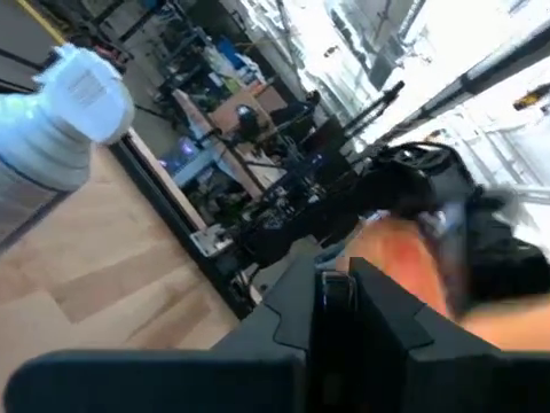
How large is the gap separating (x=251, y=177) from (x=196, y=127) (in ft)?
1.460

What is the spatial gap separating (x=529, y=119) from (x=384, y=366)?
3.640 meters

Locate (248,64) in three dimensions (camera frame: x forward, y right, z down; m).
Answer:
(4.791, -0.339, -1.815)

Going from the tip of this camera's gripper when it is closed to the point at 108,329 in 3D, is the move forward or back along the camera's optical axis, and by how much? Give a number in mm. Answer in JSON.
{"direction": "forward", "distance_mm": 294}

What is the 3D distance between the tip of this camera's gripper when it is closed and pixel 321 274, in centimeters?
1.7

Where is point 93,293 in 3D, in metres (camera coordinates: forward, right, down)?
(0.422, -0.203, 0.097)

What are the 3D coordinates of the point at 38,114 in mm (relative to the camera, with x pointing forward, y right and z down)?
(205, -128, -50)

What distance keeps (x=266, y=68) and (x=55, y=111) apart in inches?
197.19

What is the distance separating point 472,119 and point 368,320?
4239mm

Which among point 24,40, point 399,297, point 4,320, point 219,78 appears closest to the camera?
point 399,297

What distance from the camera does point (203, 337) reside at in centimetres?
54.8

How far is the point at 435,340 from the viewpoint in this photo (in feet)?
0.195

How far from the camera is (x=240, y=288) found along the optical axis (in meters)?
0.723

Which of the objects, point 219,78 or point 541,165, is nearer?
point 541,165

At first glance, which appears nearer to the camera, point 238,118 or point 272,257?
point 272,257

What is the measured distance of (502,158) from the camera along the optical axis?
3.621 meters

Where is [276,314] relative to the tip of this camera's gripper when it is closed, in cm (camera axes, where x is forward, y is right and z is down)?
(-3.9, -1.5, 0.0)

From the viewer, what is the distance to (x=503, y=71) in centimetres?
213.9

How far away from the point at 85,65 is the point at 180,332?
0.392m

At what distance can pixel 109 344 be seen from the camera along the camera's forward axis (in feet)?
1.281

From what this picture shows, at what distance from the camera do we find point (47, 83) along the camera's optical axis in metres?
0.207

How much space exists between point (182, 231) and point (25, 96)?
0.497 metres

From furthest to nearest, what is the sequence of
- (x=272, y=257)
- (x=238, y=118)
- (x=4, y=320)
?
(x=238, y=118) > (x=272, y=257) > (x=4, y=320)

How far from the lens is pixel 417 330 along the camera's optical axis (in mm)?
63

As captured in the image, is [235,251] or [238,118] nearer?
[235,251]

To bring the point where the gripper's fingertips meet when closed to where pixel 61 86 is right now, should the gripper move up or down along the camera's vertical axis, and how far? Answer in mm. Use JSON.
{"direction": "up", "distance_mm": 85}

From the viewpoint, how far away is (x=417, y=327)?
0.210 ft
